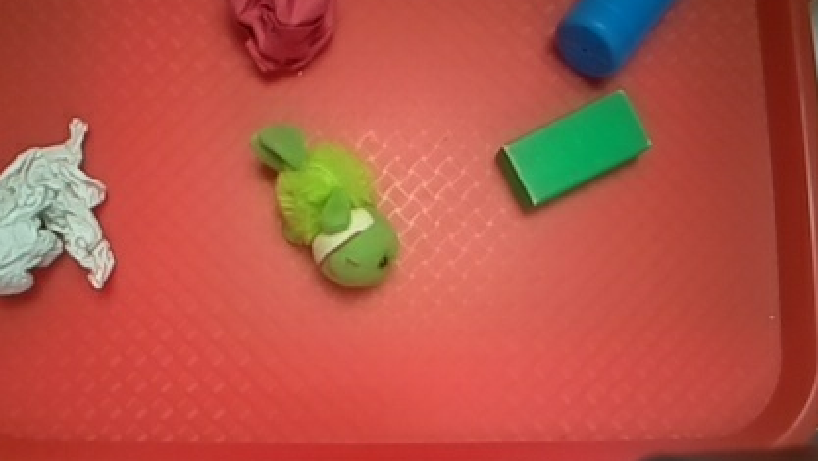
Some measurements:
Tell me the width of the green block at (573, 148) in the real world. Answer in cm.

I'd estimate 3.1 centimetres.

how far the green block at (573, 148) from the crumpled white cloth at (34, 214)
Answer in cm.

That's roughly 24.0 centimetres.

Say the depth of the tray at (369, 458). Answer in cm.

Maybe 27.8 centimetres.

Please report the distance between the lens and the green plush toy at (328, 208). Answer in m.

About 0.260 metres.

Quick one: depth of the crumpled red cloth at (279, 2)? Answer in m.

Approximately 0.269 metres.

